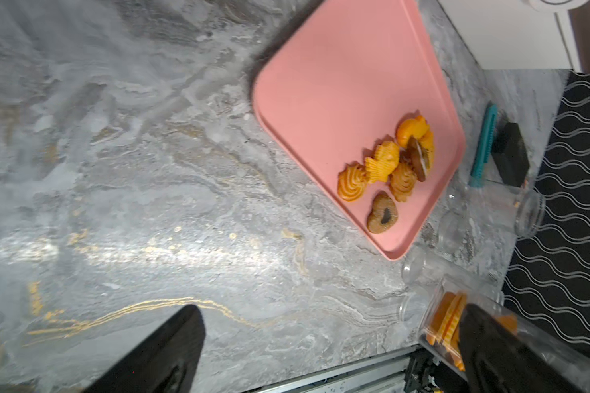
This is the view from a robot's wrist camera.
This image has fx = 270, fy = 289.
**In the image, to move the pink tray at [353, 75] to the brown heart cookie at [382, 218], is the direction down or up?**
down

**Does the brown heart cookie have to be pushed rightward to align with the gripper, assuming the gripper remains in place? Write 1 for yes and 0 for no.**
0

**Please indicate whether the gripper jaws are to the right or left of the pink tray at [353, 75] in the image.**
left

